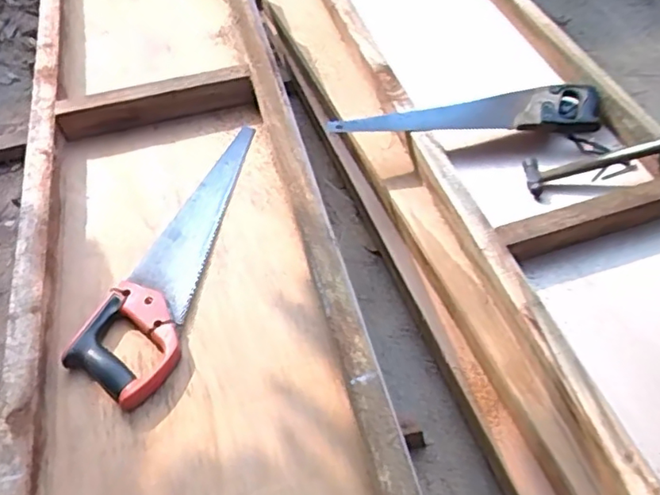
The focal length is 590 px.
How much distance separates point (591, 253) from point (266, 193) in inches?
19.90

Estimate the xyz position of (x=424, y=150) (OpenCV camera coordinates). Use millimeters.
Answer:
(166, -172, 1047)

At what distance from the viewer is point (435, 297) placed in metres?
1.001

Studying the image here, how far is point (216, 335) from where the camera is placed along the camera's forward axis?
73.8cm

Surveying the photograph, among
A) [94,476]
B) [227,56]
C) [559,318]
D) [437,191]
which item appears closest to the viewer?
[94,476]

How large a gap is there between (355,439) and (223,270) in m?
0.302

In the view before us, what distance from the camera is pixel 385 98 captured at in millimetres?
1179

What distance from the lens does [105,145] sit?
3.223 feet

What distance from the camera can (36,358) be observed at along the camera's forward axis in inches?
26.85

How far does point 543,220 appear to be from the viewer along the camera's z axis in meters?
0.892

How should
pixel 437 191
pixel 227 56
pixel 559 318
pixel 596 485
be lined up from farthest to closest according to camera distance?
pixel 227 56
pixel 437 191
pixel 559 318
pixel 596 485

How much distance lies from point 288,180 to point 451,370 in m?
0.399

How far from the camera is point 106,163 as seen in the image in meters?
0.975

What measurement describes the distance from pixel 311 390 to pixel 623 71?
4.127ft

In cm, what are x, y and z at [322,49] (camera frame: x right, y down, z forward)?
(-1.8, -46.0, 137.4)

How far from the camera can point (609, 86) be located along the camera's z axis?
41.75 inches

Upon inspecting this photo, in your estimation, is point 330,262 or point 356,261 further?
point 356,261

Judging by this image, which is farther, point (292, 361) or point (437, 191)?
point (437, 191)

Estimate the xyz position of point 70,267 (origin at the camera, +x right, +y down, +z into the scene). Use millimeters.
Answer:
(-357, 28, 814)

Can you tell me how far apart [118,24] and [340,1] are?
19.53 inches

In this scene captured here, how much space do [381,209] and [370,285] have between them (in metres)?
0.156

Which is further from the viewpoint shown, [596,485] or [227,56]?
[227,56]

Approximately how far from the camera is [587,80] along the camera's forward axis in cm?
105.8
